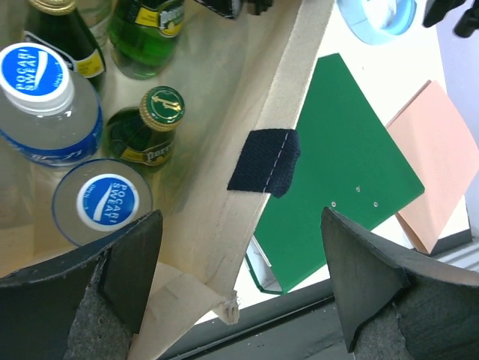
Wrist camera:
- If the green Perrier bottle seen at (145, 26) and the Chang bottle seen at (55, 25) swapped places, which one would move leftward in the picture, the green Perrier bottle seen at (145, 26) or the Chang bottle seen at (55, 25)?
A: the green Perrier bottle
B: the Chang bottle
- A
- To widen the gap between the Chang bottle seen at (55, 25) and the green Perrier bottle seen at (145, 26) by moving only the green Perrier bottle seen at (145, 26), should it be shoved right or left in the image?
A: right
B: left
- A
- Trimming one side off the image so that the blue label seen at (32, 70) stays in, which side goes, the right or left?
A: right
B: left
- A
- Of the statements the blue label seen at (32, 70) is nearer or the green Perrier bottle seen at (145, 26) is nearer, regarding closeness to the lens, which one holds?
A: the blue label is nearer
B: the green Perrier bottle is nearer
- A
